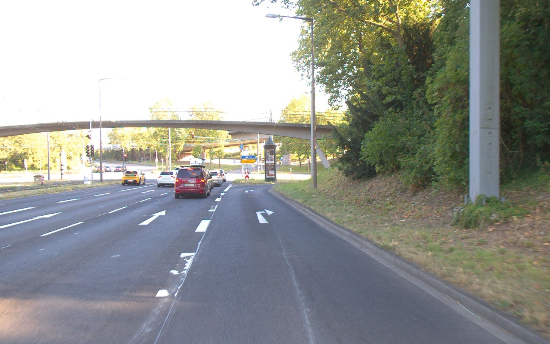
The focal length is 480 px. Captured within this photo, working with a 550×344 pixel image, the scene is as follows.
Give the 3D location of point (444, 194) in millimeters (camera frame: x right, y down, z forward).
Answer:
(4948, 623, 13996)

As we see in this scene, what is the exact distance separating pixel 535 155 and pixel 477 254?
5920mm

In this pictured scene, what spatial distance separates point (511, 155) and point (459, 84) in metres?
3.61

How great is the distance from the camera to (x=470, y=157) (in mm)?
11979

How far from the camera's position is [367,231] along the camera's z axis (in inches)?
413

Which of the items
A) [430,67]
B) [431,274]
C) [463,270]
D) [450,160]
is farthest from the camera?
[430,67]

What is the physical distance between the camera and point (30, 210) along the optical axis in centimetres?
1924

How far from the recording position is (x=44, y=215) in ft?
55.8

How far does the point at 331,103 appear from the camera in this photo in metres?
32.6

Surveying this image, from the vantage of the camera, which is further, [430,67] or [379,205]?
[430,67]

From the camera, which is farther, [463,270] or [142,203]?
[142,203]

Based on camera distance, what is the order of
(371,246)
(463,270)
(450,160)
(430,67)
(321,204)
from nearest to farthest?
(463,270) → (371,246) → (450,160) → (321,204) → (430,67)

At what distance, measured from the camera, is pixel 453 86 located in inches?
480

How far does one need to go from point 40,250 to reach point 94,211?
9.52m

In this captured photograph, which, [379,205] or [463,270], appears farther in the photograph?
[379,205]

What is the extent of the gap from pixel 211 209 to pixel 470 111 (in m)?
10.1

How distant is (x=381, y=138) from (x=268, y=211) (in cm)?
520

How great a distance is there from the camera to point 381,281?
6670 millimetres

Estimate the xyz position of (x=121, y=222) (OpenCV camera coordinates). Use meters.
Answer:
(-4.61, 1.45, 14.49)

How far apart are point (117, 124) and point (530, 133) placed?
4920cm

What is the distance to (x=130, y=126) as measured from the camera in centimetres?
5439

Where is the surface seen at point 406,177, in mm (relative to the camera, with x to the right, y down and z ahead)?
(4433, 180, 16212)

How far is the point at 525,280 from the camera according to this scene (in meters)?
5.71
